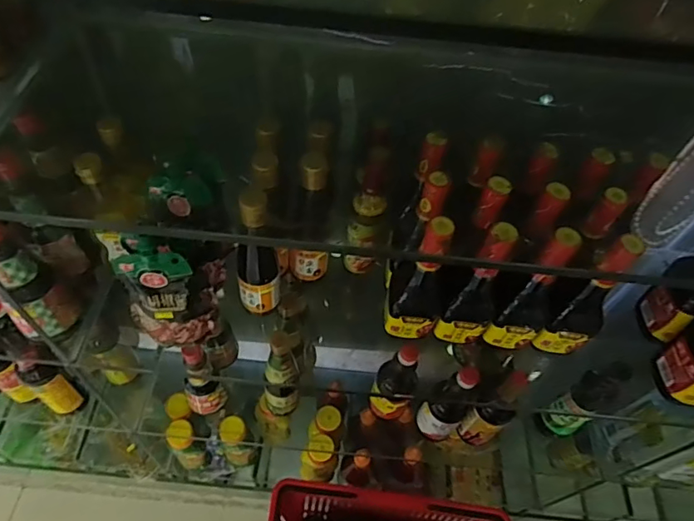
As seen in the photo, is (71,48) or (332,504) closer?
(71,48)

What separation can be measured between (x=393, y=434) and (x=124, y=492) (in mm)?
941

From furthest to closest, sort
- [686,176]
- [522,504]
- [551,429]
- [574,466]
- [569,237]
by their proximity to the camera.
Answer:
[522,504] → [574,466] → [551,429] → [686,176] → [569,237]

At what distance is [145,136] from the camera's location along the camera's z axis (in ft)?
2.445

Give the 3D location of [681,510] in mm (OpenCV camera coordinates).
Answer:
(940, 703, 1445)

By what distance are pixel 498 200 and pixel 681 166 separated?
0.374 metres

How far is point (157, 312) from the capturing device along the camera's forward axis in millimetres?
611

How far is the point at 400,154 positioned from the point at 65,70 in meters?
0.438

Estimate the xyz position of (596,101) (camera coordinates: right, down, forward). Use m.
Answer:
(0.332, -0.213, 0.682)

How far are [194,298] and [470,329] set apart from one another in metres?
0.369

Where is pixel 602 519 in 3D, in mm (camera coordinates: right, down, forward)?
(709, 722, 1423)

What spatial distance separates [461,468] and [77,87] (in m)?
1.290

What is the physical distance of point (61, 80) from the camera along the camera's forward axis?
22.12 inches

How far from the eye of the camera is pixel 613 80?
0.645m

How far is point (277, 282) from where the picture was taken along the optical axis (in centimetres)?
67.0

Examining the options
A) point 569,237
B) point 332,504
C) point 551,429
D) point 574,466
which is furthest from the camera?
point 574,466

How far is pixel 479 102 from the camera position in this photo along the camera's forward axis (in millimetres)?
668

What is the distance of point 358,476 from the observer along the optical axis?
1.131 metres

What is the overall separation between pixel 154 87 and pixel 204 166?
0.200 meters

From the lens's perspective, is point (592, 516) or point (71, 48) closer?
point (71, 48)

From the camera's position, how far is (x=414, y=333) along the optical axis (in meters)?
0.691

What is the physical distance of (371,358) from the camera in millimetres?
1315

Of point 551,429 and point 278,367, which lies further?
point 551,429
